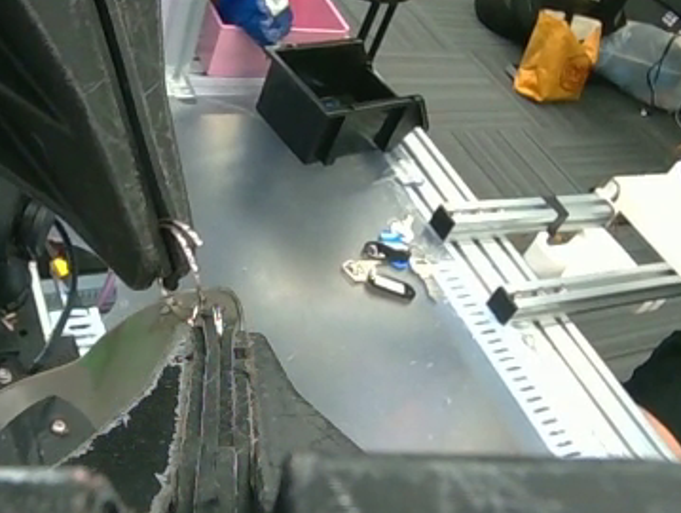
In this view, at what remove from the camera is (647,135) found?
125.39 inches

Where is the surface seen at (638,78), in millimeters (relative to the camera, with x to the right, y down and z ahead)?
(1250, -754, 3339)

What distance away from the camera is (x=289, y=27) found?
0.85 metres

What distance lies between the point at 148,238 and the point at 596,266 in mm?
768

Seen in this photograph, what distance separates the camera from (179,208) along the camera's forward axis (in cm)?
16.1

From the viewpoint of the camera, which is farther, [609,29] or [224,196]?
[609,29]

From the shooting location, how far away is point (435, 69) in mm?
2944

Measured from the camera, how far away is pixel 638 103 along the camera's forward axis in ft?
11.15

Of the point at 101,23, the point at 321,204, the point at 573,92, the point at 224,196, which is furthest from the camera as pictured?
the point at 573,92

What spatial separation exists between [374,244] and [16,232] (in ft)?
1.24

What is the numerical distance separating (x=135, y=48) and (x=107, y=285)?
47.0cm

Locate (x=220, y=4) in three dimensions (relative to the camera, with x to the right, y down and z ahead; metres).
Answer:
(-0.135, -0.284, 0.827)

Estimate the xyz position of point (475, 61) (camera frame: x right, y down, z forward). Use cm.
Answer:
(53.8, -79.2, 312.2)

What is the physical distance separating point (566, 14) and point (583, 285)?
2628 millimetres

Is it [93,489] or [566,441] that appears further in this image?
[566,441]

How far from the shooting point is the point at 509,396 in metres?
0.68

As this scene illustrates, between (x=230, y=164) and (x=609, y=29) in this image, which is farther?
(x=609, y=29)

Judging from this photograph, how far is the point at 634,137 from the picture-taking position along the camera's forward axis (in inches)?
123.66

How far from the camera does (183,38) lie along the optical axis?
0.82m

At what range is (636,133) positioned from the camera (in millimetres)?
3163

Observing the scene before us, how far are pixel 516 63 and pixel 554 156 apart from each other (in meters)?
0.65

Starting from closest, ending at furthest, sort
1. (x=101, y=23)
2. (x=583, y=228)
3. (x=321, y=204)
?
(x=101, y=23), (x=321, y=204), (x=583, y=228)

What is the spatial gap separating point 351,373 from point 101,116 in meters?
0.50
